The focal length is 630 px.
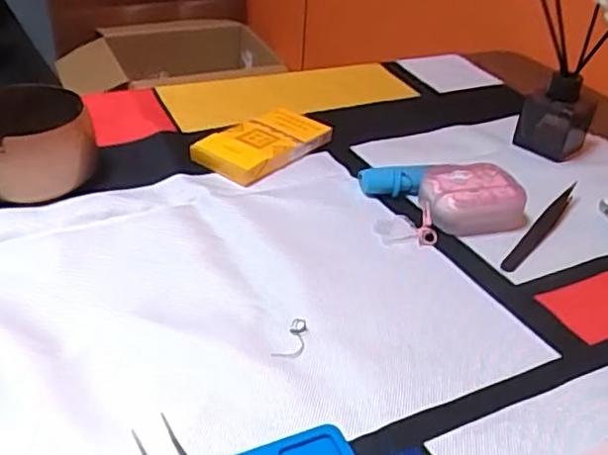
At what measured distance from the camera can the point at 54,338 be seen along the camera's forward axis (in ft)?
1.031

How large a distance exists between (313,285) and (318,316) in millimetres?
25

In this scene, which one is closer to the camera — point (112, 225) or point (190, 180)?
point (112, 225)

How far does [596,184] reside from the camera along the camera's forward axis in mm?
471

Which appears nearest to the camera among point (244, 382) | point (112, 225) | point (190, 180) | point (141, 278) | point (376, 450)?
point (376, 450)

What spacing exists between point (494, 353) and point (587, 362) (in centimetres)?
4.9

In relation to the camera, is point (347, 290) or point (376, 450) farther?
point (347, 290)

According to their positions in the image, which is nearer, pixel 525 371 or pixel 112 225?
pixel 525 371

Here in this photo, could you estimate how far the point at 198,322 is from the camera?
1.091 feet

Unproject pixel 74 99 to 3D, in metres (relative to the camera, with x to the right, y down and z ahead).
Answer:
(-0.162, -0.091, 0.449)

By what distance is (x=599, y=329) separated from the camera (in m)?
0.348

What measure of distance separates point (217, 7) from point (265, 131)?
0.970 meters

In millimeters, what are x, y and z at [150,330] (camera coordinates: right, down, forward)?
(-79, 53, 325)

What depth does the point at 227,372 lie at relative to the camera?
0.308m

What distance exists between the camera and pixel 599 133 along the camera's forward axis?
538 mm

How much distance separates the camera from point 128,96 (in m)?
0.544

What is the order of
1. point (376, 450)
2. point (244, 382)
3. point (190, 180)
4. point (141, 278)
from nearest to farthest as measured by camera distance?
point (376, 450) → point (244, 382) → point (141, 278) → point (190, 180)

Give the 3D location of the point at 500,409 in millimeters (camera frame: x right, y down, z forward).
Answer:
(92, 85, 297)

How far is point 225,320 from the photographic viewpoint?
33.7 cm

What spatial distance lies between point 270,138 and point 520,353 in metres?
0.244

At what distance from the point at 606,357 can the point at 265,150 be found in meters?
0.263

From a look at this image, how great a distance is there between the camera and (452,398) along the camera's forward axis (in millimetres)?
304

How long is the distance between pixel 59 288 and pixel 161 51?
39.97 inches
